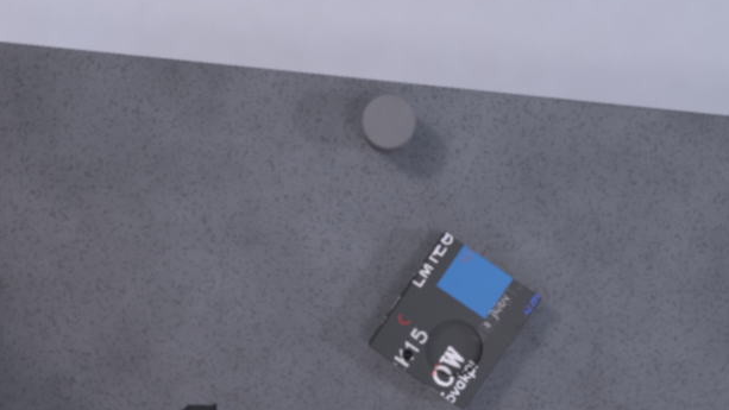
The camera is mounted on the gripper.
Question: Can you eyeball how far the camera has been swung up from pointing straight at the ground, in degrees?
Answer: 2°

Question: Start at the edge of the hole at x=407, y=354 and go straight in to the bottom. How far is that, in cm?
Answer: 1.2 cm

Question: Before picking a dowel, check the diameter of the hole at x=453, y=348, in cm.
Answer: 3.7 cm

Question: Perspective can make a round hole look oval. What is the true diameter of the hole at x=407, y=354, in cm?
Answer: 0.7 cm

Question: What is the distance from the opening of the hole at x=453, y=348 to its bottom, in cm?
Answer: 0.7 cm

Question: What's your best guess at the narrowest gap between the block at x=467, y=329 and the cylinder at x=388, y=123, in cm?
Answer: 6.0 cm

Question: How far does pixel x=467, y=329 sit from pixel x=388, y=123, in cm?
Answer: 14.0 cm

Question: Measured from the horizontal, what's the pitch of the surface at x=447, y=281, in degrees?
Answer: 0°

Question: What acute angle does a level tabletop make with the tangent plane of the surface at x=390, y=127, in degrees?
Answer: 0°

